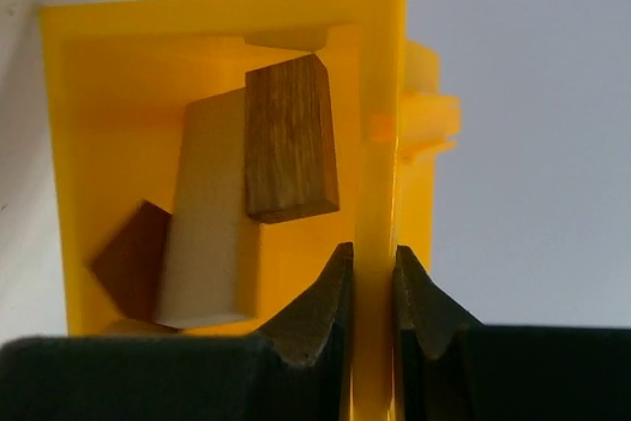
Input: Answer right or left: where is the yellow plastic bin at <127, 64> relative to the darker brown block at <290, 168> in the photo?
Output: left
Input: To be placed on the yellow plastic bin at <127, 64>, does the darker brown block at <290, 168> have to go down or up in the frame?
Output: up
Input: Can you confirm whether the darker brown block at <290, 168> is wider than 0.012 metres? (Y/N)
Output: Y
